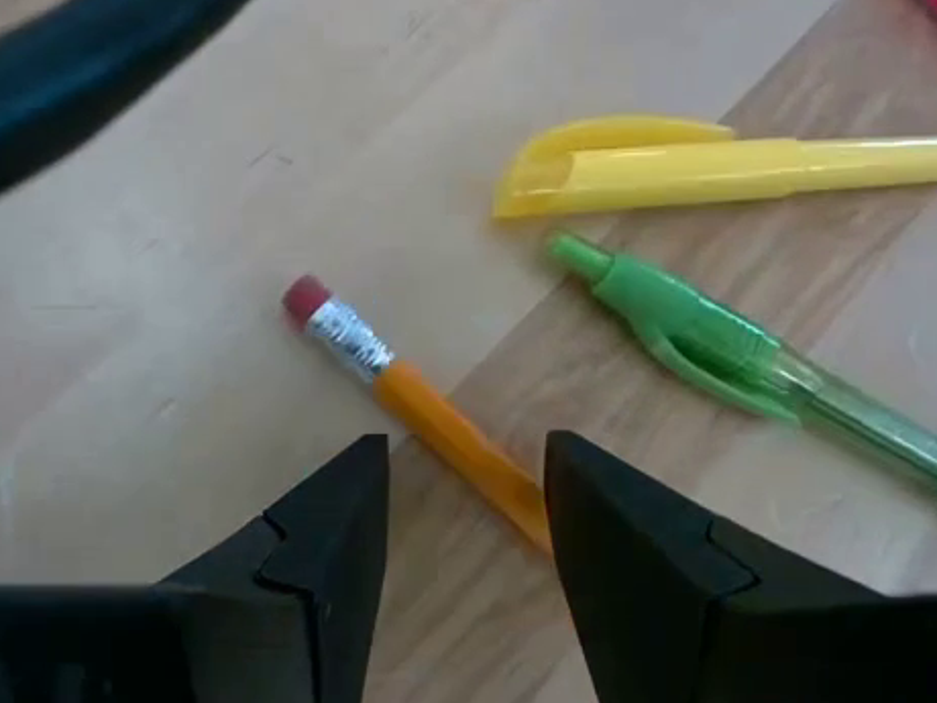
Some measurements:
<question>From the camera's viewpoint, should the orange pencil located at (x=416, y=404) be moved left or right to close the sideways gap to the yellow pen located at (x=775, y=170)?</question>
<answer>right</answer>
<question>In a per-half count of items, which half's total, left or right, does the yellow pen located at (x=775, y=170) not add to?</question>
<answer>left</answer>
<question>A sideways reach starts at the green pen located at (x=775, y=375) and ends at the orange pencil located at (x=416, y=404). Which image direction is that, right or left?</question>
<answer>left</answer>
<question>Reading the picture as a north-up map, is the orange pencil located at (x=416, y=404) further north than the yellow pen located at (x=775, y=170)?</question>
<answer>no</answer>
